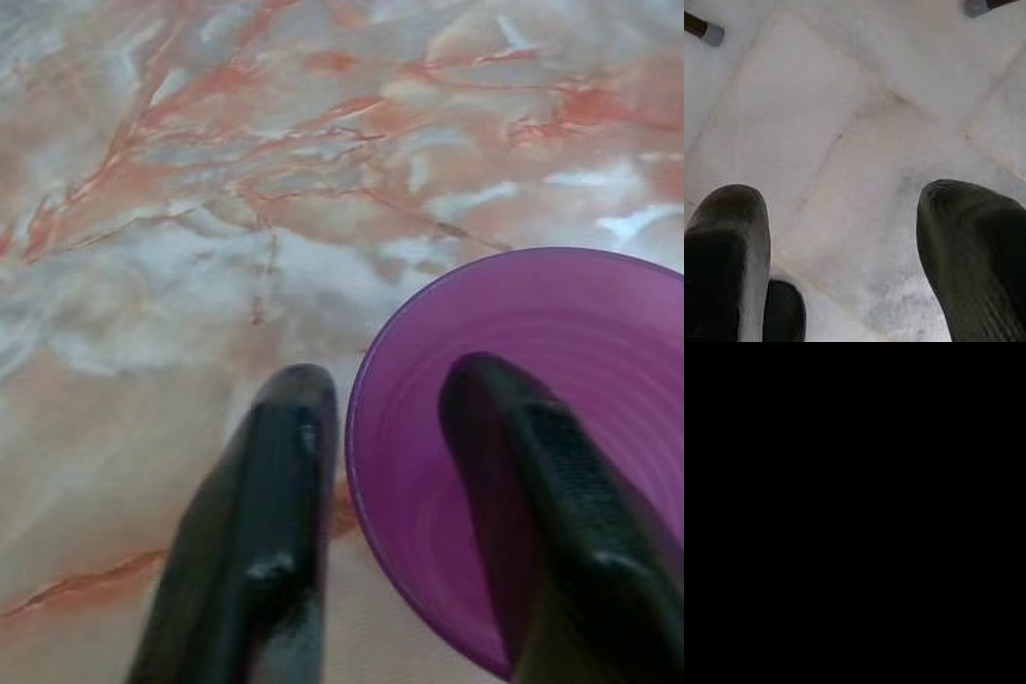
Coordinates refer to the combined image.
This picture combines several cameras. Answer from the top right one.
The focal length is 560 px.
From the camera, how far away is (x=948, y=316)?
0.095 meters

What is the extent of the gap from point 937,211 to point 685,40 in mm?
645

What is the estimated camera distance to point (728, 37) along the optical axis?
682 millimetres

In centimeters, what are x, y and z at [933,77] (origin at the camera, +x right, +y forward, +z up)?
(9.6, 70.6, 11.7)

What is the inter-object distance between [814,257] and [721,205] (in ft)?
1.904

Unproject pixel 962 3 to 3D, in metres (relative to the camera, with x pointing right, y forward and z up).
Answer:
(0.135, 0.725, 0.214)

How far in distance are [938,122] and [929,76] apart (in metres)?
0.060

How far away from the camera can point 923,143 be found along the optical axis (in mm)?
692

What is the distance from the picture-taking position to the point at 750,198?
3.58 inches

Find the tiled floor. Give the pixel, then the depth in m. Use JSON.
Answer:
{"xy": [868, 3], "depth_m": 0.711}

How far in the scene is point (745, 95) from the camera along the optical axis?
2.207 ft

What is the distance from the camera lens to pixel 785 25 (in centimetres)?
69.3

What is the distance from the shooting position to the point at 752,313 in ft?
0.226

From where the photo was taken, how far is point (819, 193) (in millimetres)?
667

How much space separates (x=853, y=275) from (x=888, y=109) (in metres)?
0.205
